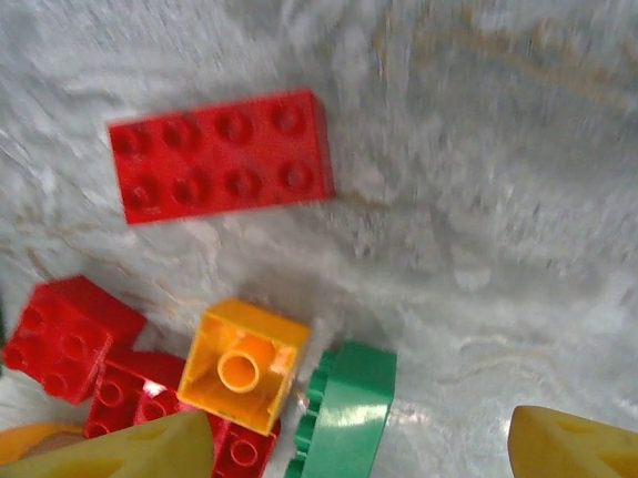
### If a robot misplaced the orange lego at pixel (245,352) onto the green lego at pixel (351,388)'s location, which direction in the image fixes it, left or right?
left

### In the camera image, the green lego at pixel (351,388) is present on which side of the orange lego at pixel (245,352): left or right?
right

